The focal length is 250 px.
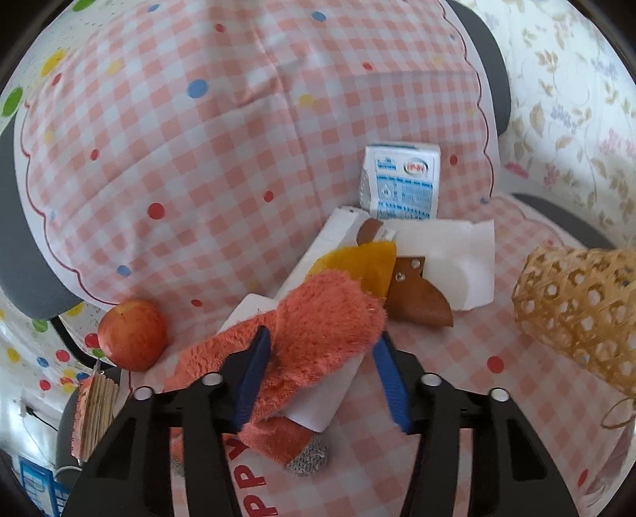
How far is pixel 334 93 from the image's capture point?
16.9 cm

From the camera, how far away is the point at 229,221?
0.191 m

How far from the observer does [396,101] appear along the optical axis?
0.194m

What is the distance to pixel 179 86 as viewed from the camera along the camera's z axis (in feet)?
0.376

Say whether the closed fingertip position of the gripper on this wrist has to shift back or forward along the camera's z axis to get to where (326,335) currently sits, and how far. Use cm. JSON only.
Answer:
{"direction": "back", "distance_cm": 2.2}

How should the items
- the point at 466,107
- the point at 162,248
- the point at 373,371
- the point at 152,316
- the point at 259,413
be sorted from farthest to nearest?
the point at 466,107
the point at 152,316
the point at 162,248
the point at 373,371
the point at 259,413

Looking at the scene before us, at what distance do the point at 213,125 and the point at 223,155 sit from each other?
0.026 m

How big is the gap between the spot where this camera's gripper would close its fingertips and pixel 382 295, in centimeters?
6.5

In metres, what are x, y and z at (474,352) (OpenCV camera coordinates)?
(0.112, 0.059, 0.145)

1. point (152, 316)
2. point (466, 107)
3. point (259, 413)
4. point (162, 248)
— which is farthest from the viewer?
point (466, 107)

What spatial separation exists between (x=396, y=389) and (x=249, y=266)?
18.2cm

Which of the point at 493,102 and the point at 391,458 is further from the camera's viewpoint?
the point at 493,102

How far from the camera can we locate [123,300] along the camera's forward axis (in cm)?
20.0

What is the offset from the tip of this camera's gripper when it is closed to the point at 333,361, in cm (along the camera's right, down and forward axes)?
(0.6, 0.5, -2.9)

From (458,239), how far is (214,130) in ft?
0.682

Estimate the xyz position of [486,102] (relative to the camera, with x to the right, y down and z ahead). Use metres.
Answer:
(0.236, -0.240, 0.224)

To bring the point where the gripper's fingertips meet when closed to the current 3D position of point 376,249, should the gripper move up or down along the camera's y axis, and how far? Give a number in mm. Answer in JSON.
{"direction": "up", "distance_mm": 52}

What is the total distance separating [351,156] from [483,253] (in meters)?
0.145

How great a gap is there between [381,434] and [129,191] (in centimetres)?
24.8

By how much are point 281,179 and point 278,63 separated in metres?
0.103

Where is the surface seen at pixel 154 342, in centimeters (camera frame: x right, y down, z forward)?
(-16.5, 7.0, 19.5)

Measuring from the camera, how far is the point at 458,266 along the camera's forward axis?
17.2cm

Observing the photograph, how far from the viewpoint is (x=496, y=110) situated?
0.235 m

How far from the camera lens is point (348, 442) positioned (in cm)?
11.9

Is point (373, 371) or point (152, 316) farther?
point (152, 316)

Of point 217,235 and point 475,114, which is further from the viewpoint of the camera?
point 475,114

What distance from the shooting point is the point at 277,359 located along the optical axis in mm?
111
